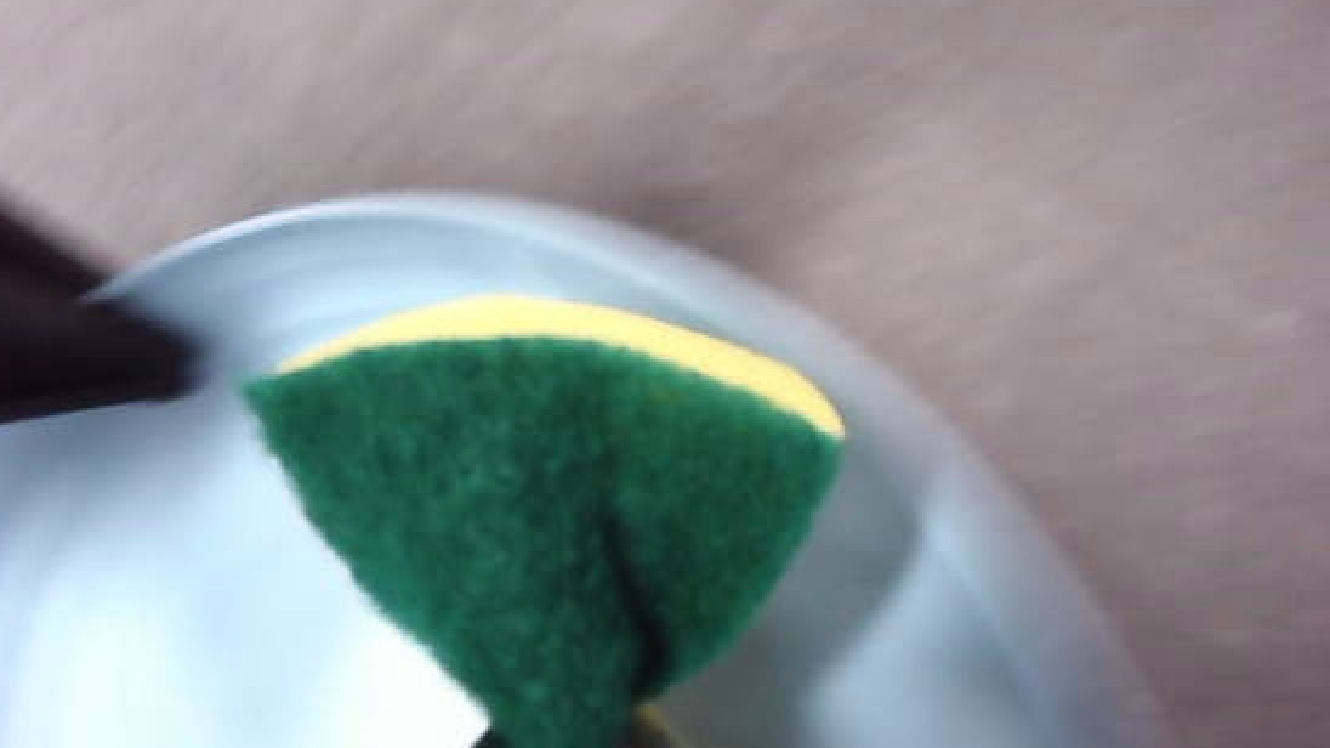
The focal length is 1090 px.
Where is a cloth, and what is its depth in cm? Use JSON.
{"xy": [556, 525], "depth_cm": 12.0}
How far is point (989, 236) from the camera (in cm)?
34.2
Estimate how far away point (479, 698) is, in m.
0.116
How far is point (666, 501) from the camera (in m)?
0.129
